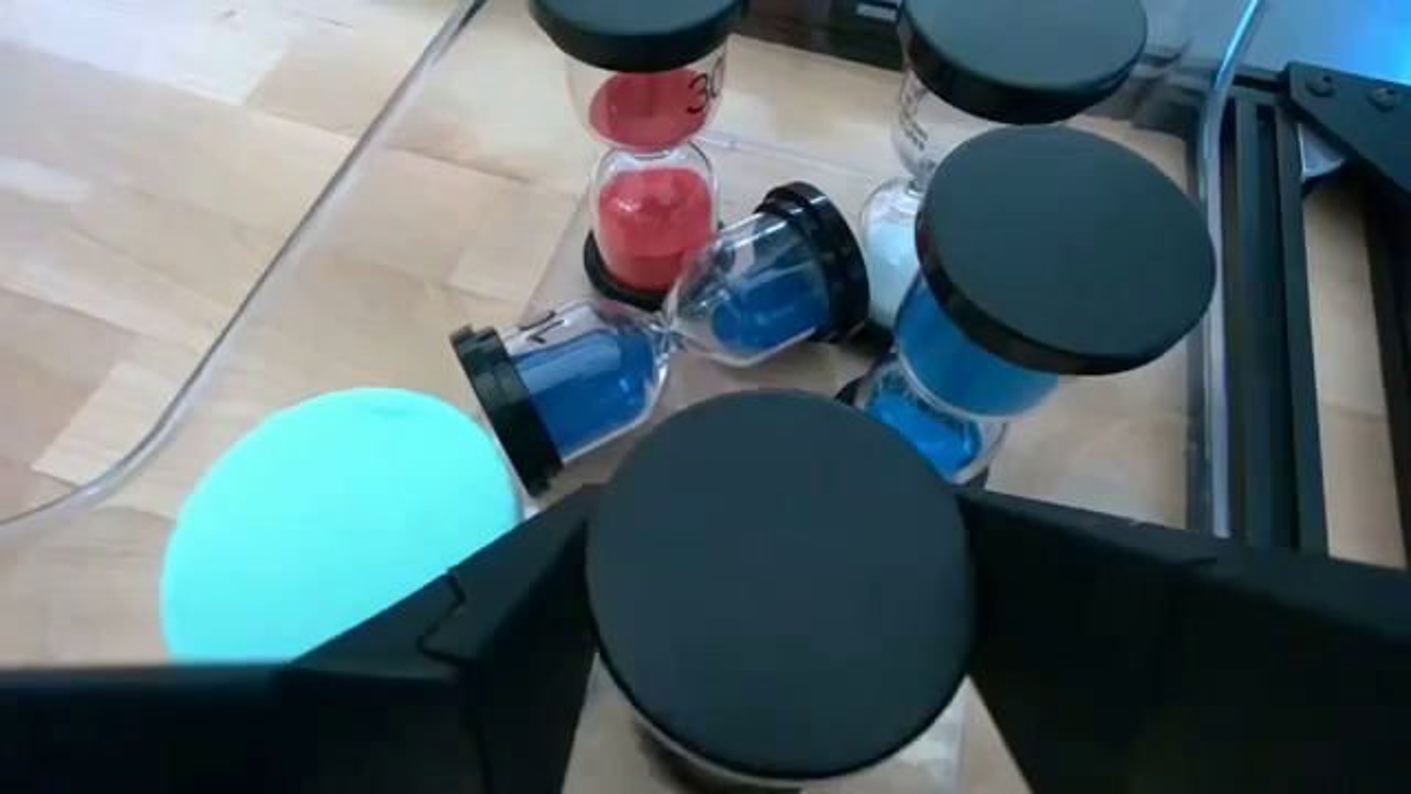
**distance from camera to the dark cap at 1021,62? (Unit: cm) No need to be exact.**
Estimated at 13 centimetres.

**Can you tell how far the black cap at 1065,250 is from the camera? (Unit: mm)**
Close to 111 millimetres.

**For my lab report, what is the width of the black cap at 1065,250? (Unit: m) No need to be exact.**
0.05 metres

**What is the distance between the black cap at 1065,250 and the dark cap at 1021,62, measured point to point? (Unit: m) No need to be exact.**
Estimated: 0.04 metres.

